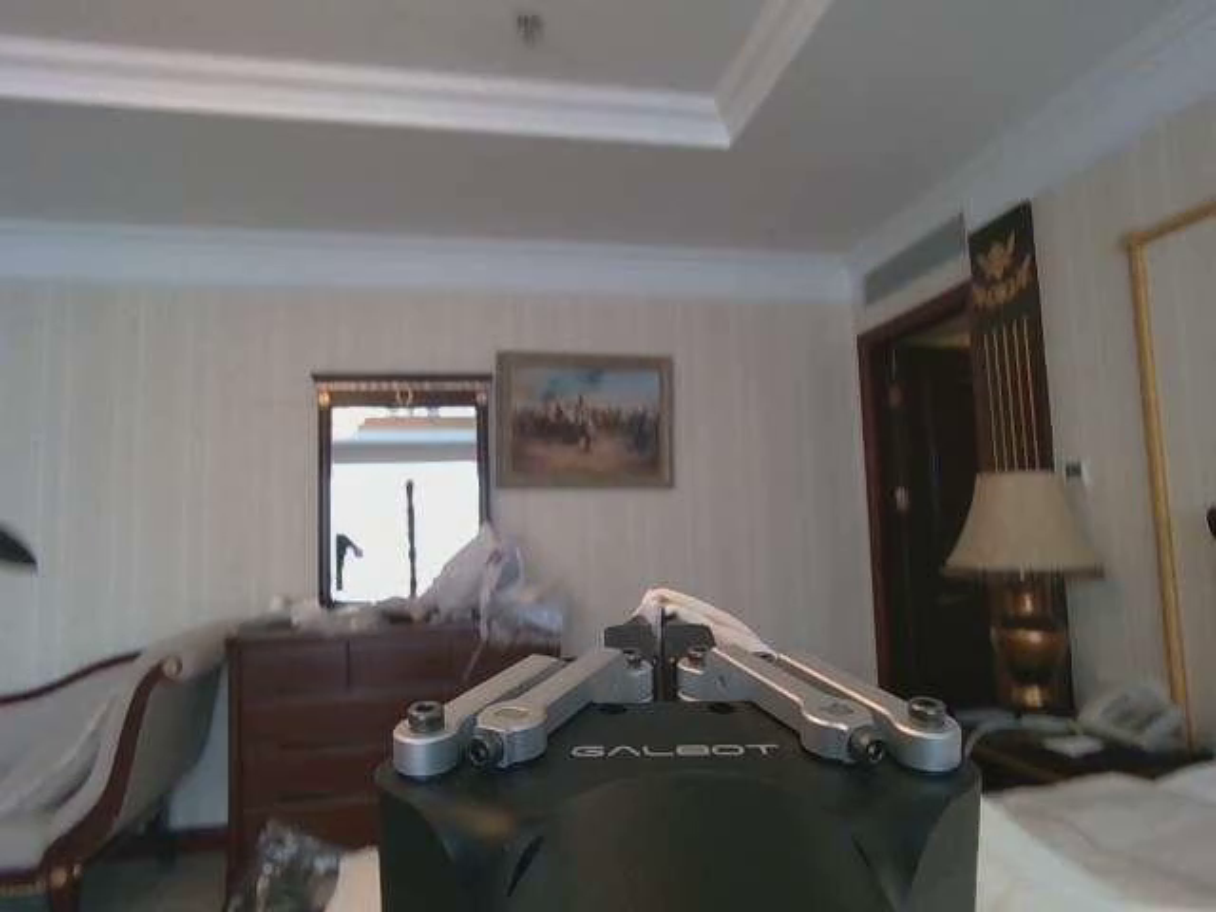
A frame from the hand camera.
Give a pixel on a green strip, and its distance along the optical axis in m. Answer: I can't find the green strip in this picture.
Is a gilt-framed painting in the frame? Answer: yes
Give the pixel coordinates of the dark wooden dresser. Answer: (363, 713)
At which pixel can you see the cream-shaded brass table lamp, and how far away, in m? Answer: (1025, 572), 2.16 m
